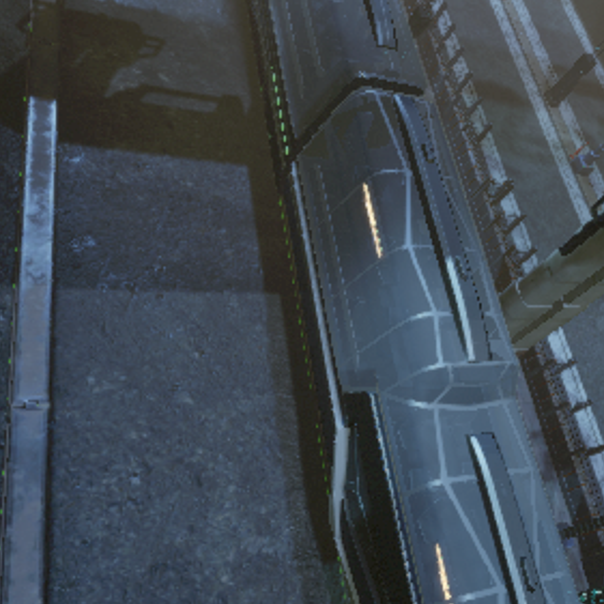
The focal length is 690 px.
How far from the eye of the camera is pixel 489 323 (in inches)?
643

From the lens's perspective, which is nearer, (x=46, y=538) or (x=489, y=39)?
(x=46, y=538)

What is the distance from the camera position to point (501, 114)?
24620 millimetres

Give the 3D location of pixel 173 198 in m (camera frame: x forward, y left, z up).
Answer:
(18.98, 3.32, 2.87)

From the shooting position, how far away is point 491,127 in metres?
22.1

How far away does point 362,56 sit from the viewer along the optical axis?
58.3ft

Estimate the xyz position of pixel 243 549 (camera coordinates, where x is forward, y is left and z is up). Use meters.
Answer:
(15.54, 1.09, -5.16)

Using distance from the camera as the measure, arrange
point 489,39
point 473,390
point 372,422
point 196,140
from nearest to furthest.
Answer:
point 372,422 < point 473,390 < point 196,140 < point 489,39

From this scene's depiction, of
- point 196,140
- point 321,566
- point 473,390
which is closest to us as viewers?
point 473,390

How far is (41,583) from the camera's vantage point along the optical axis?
44.0ft

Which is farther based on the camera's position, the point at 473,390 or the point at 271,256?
the point at 271,256

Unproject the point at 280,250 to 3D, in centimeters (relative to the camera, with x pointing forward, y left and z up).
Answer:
(1945, 48, 153)

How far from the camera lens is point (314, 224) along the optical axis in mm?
16033

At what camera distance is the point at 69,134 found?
18.8m

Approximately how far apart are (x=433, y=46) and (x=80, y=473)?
17852mm

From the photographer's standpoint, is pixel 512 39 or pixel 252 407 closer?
pixel 252 407

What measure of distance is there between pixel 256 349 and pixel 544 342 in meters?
7.79

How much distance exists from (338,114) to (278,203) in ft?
15.0

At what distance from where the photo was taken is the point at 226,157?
20.3 meters

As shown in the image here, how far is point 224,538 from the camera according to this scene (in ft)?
50.9

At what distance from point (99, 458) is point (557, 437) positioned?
1119 cm

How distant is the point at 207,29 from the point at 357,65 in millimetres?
8335

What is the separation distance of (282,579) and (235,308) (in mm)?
6442
